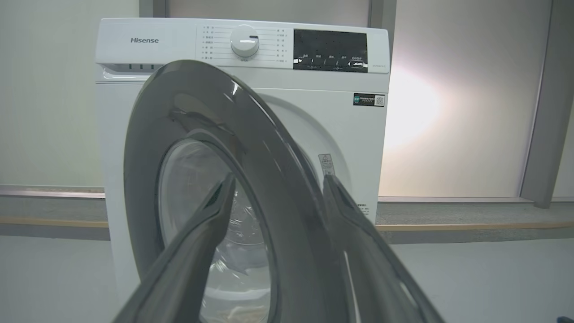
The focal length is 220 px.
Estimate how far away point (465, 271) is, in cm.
101.2
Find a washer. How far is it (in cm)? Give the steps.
Pixel: (262, 79)
Edges: (102, 164), (379, 175)
Span in the image = √((379 - 102)² + (175 - 164)²) = 277 px
Actual span ≈ 56.9 cm
Depth = focal length × actual span / span in the image = 220 × 56.9 / 277 = 45.2 cm
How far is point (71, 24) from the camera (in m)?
1.121
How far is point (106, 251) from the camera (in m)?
1.094
